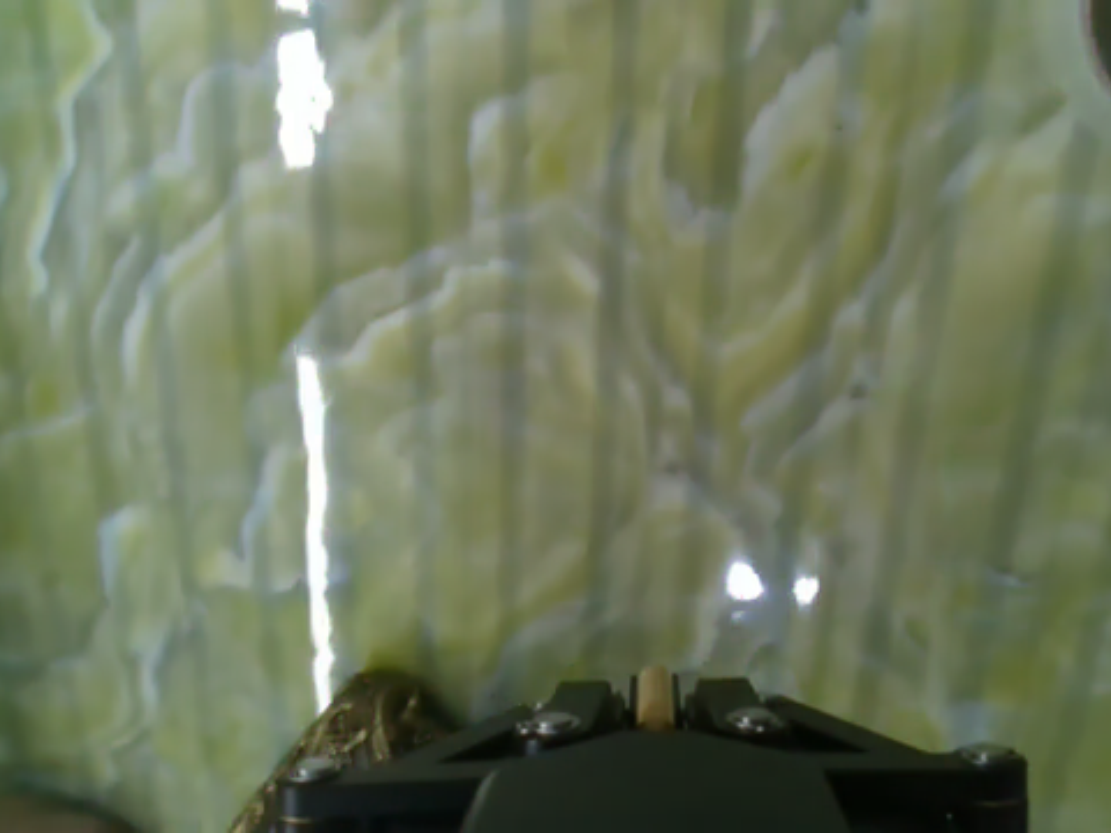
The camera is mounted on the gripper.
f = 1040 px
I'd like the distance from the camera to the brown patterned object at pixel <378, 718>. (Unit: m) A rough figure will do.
0.46 metres
